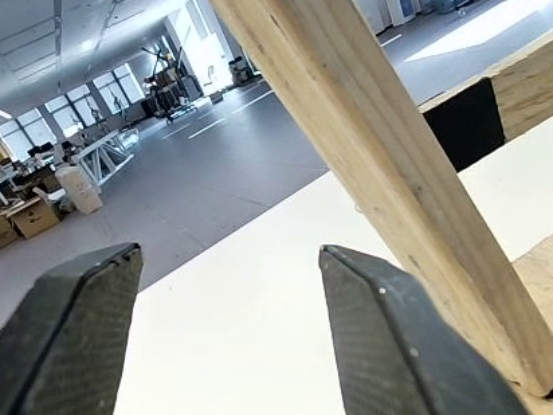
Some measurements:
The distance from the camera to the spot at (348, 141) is twelve centimetres.
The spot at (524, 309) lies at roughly fourteen centimetres from the camera.
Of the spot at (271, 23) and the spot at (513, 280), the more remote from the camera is the spot at (513, 280).
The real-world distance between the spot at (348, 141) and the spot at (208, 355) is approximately twenty-four centimetres.
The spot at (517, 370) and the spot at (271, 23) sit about fifteen centimetres from each other.
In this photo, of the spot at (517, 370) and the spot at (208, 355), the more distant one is the spot at (208, 355).
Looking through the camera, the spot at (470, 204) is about thirteen centimetres away.
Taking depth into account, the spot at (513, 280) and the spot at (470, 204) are three centimetres apart.
